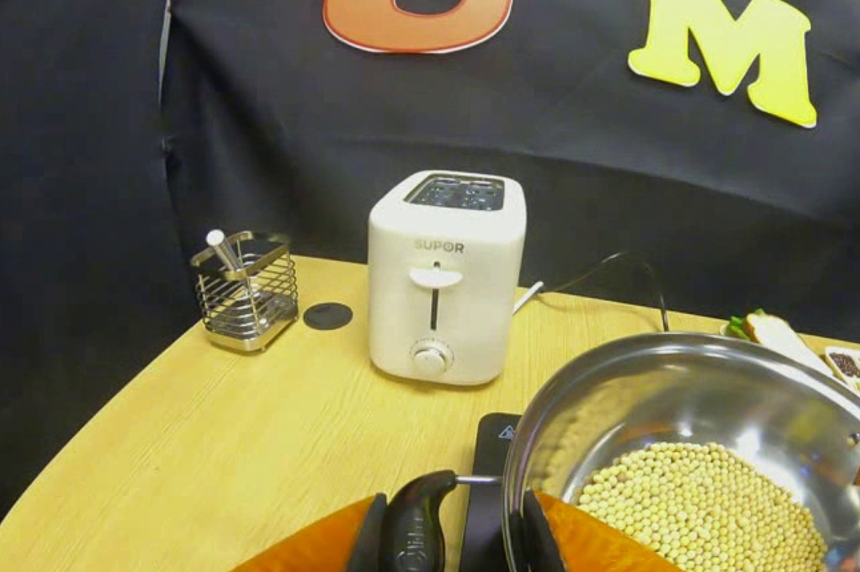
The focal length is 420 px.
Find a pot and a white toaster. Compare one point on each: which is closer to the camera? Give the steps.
Pot: at (667, 386), depth ~ 24.0 cm
White toaster: at (449, 220), depth ~ 29.4 cm
Depths: 24.0 < 29.4
Closer: pot
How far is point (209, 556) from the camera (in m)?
0.184
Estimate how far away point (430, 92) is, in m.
0.535
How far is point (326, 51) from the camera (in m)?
0.496
